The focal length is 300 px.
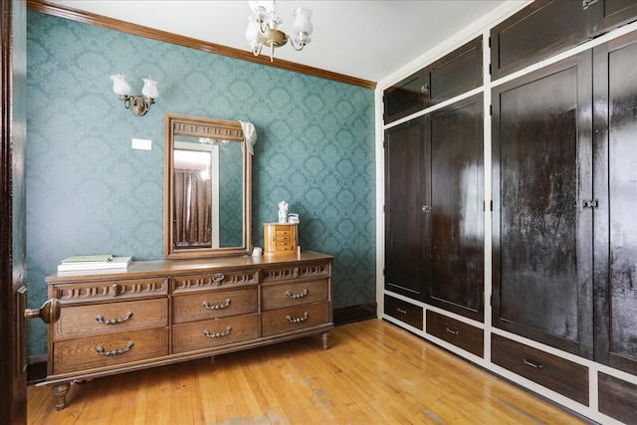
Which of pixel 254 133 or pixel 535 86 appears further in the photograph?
pixel 254 133

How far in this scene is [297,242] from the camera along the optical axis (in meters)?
3.03

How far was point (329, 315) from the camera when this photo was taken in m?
2.79

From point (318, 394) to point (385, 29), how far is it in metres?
2.93

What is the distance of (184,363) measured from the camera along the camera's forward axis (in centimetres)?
254

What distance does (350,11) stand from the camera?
234 centimetres

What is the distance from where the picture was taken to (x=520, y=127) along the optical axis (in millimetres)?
2168

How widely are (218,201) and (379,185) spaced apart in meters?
1.89

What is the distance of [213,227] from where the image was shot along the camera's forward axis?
2795 millimetres

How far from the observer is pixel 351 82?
3.53 m

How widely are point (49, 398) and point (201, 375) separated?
963mm

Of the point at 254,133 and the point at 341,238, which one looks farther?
the point at 341,238

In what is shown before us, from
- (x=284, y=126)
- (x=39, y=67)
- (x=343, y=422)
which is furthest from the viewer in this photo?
(x=284, y=126)

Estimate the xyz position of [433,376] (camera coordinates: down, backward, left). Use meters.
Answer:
(1.26, -2.32, -0.88)

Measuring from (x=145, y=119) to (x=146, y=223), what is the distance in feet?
2.89

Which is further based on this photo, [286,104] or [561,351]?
[286,104]

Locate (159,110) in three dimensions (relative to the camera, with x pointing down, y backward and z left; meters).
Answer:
(-0.88, -2.62, 1.38)

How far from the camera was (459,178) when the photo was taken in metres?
2.62

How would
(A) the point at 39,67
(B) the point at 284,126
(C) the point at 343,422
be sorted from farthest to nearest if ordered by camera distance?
(B) the point at 284,126, (A) the point at 39,67, (C) the point at 343,422

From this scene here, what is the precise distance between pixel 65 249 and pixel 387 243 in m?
2.98

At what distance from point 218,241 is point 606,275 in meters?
2.80

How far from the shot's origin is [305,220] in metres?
3.27

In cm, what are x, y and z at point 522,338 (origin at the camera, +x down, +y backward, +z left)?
(89, -213, -144)
